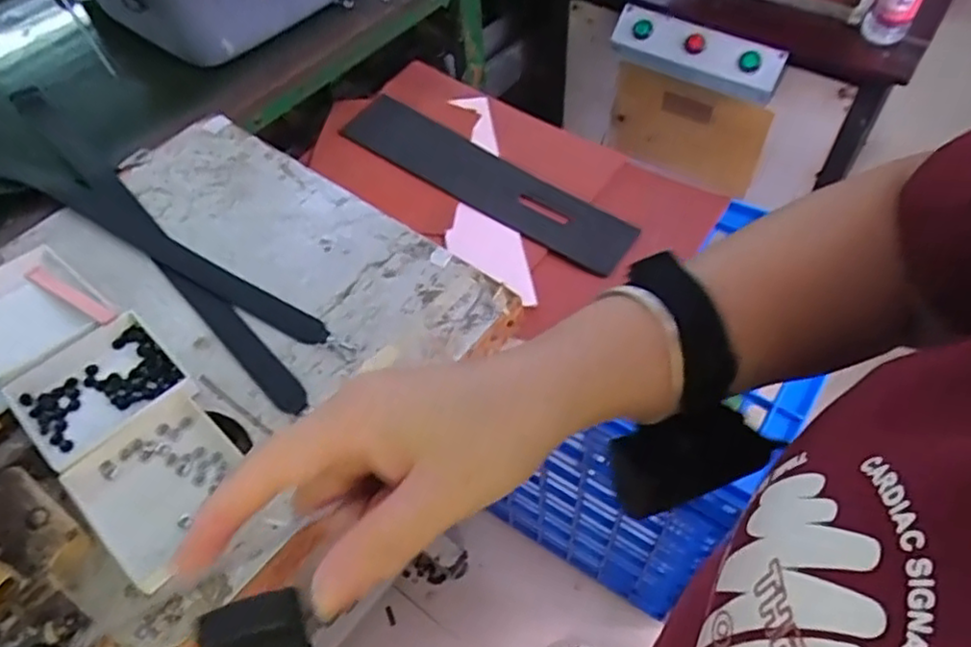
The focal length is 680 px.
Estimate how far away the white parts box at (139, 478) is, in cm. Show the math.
Edge pixels: (102, 545), (233, 442)
Actual span ≈ 14.5 cm
Apparent span = √((233 − 102)² + (545 − 442)²) = 167 px
Distance = focal length × actual span / apparent span = 680 × 14.5 / 167 = 59.0 cm
